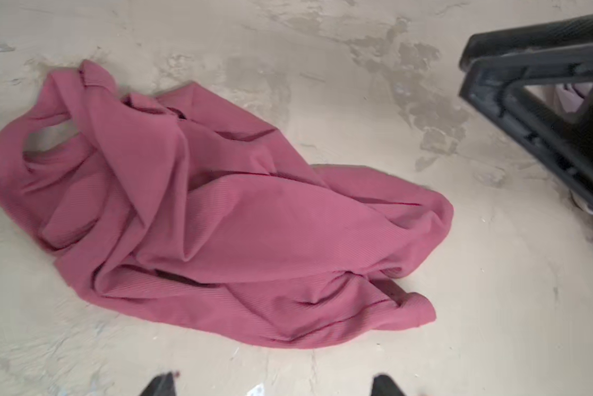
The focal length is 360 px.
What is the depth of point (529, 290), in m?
0.38
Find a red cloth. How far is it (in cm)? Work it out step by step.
Location: (194, 230)
Edges: (191, 327), (242, 109)
Apparent size = √((242 − 191)² + (327 − 109)²) = 224 px
Actual size ≈ 19.7 cm
Depth = focal length × actual size / apparent size = 360 × 19.7 / 224 = 31.7 cm
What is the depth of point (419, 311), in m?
0.30
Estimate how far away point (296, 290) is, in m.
0.31
